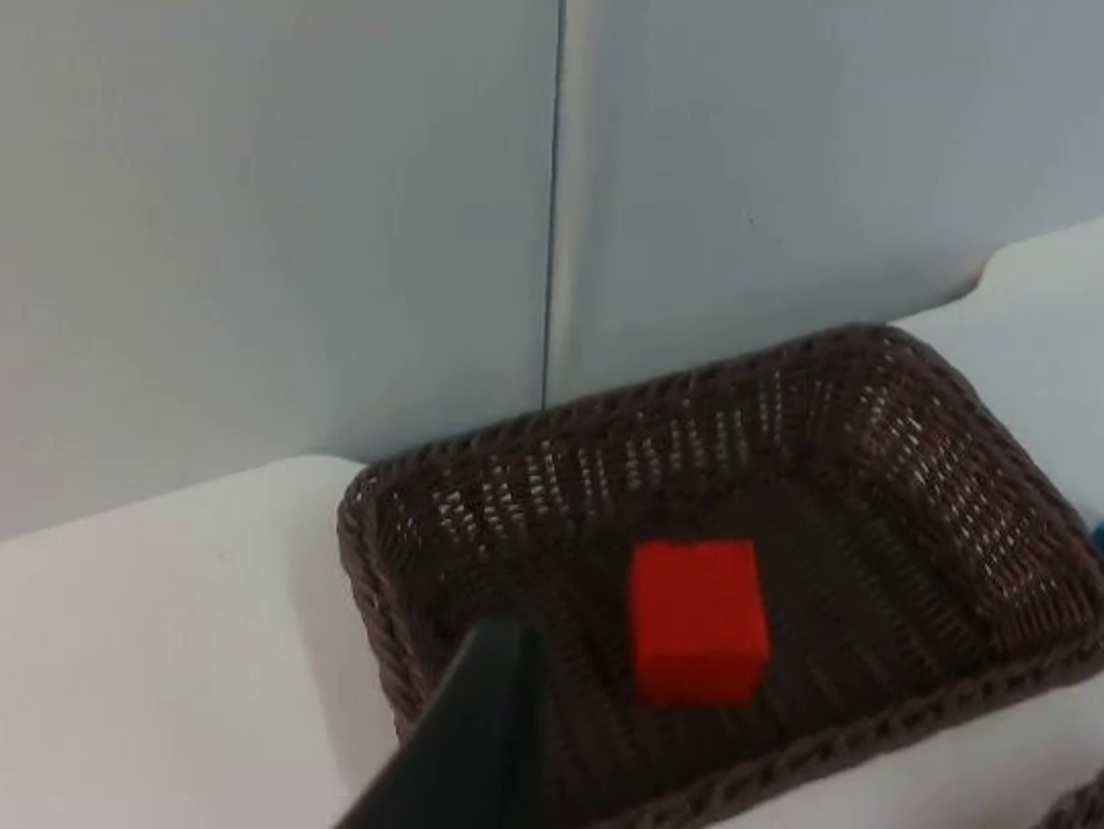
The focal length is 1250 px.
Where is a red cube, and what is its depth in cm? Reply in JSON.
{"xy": [700, 633], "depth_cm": 49.1}
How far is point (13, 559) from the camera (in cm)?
58.1
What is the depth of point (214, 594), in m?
0.573
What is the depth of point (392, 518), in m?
0.534
